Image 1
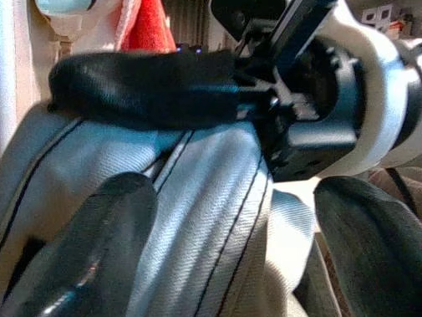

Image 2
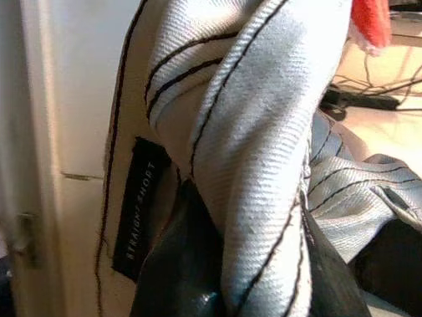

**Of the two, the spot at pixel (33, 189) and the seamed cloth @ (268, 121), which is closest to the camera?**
The seamed cloth @ (268, 121), by the look of it.

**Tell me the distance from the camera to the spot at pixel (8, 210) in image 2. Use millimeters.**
Close to 297 mm.

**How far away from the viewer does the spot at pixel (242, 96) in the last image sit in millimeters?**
Roughly 60 mm from the viewpoint.

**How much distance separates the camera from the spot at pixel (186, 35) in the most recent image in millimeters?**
Around 71 mm.

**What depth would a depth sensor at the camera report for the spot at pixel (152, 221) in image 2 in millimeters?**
117 mm, roughly.

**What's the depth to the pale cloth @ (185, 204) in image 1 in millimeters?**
It's about 104 mm away.

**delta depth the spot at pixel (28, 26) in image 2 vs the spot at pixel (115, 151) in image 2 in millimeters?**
115 mm more distance.

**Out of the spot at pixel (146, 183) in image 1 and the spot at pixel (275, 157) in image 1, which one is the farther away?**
the spot at pixel (275, 157) in image 1

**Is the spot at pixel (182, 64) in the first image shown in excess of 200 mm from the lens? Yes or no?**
No.

